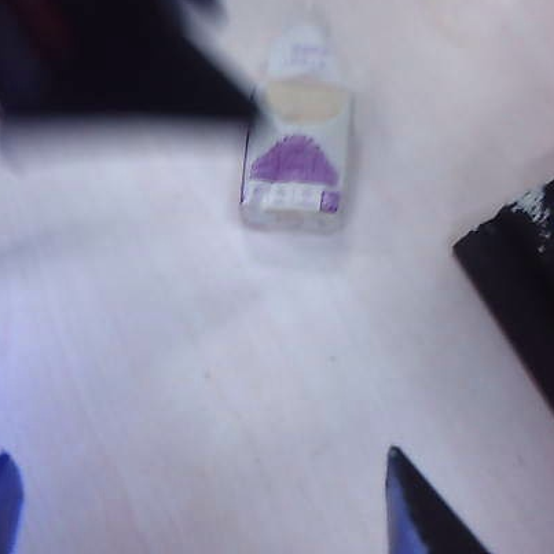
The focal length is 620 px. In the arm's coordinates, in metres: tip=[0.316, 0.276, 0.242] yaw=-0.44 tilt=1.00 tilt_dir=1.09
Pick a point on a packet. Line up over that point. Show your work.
Packet: at (297, 157)
Spot straight below the gripper: (217, 504)
Gap right in the image ≈ 0.032 m
Gap up in the image ≈ 0.159 m
Image right, in the arm's axes = (cos(yaw), sin(yaw)) = (cos(-0.44), sin(-0.44)) = (0.905, -0.426)
Image up, in the arm's axes = (-sin(yaw), cos(yaw)) = (0.426, 0.905)
Move = gap right * image right + gap up * image up = 0.032 * (0.905, -0.426) + 0.159 * (0.426, 0.905) = (0.097, 0.130) m
Target = tip + move = (0.316, 0.276) + (0.097, 0.130) = (0.413, 0.406) m
Distance to move = sqrt(0.097^2 + 0.130^2) = 0.162 m
Lined up before moving (within 0.02 m)? 0.162 >= 0.02, so no
